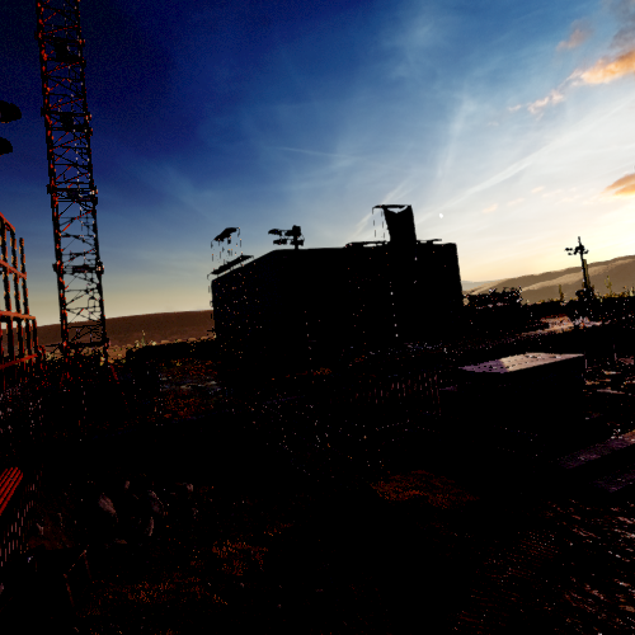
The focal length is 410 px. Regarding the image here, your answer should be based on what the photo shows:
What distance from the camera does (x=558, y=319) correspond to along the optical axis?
218ft

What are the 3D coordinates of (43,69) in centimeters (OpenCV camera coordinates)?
(-1754, -1596, 2378)

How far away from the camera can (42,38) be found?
23.8 m

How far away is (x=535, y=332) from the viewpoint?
51.6 m

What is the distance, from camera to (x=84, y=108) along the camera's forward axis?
81.3 ft

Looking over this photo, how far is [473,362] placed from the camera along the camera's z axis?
4456 centimetres

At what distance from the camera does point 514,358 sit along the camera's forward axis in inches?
608

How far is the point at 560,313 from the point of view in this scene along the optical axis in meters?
73.5

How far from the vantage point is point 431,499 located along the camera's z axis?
1181cm

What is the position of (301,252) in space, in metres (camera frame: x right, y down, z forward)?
(-1.74, -6.83, 40.90)

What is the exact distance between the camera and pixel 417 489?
12206mm
